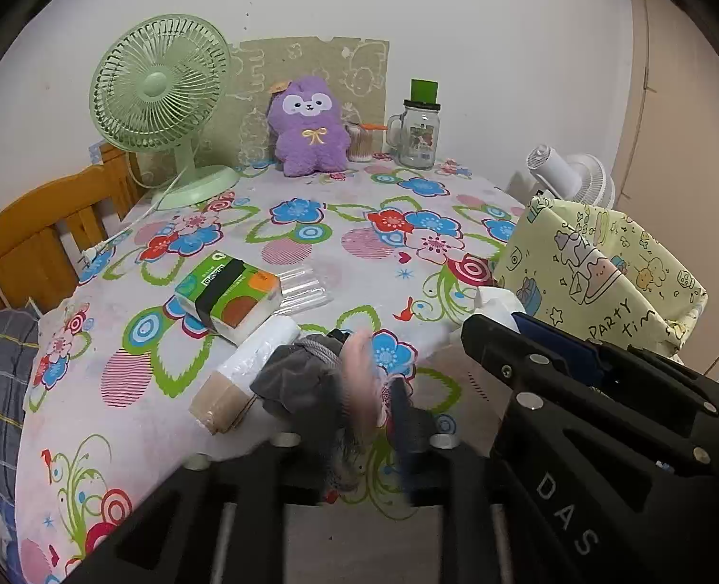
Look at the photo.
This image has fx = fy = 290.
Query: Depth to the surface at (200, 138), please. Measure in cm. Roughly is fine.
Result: 49 cm
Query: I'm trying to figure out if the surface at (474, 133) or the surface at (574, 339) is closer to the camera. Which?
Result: the surface at (574, 339)
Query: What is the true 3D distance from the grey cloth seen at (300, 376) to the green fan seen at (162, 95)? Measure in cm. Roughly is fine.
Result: 40 cm
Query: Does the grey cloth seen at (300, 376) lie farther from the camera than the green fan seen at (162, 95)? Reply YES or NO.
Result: NO
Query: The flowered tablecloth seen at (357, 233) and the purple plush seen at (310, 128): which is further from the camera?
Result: the purple plush
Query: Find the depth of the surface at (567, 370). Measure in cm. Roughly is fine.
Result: 7 cm
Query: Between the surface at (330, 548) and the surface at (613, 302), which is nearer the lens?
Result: the surface at (330, 548)
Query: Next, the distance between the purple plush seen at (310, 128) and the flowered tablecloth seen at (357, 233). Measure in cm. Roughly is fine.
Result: 26 cm
